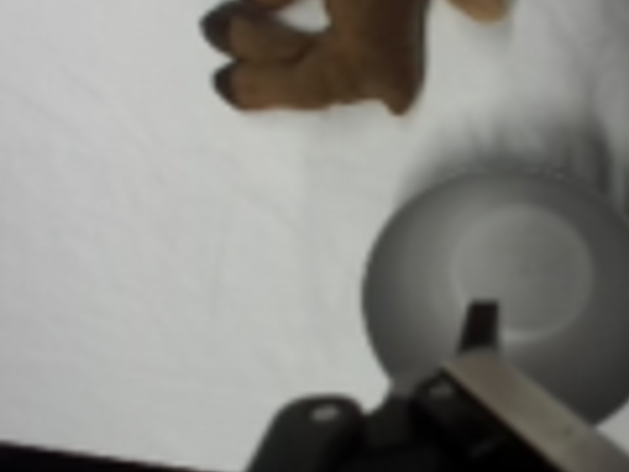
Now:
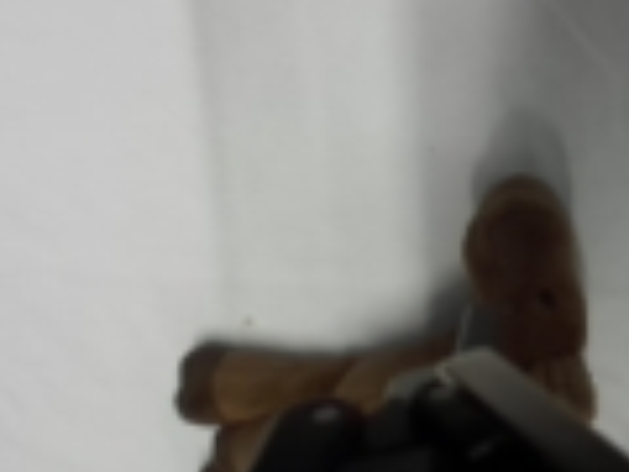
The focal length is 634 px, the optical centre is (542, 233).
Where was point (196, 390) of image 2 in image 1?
out of view
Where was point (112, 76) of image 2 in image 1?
out of view
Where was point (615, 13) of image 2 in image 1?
out of view
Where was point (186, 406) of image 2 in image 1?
out of view
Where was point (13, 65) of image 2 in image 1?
out of view
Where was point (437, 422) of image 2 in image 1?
on the gripper
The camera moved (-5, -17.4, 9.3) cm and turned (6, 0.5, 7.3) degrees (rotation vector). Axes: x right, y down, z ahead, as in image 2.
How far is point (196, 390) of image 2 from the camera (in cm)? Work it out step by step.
Same point in image 1: out of view, so can't triangulate
Depth: about 26.4 cm
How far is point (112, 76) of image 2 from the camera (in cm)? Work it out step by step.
Same point in image 1: out of view, so can't triangulate
Depth: about 25.9 cm
